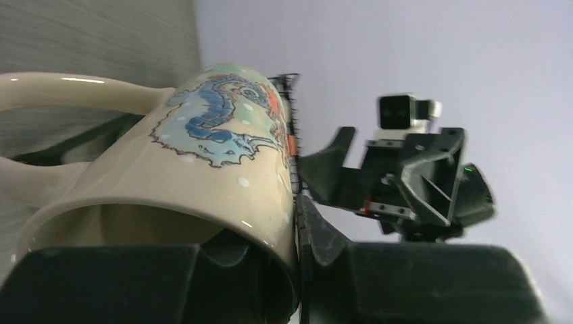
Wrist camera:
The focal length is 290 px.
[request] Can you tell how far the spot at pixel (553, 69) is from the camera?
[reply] 67.2 cm.
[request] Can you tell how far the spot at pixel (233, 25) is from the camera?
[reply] 79.6 cm.
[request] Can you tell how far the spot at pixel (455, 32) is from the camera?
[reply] 70.0 cm.
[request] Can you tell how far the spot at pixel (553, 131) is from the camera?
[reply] 68.9 cm.
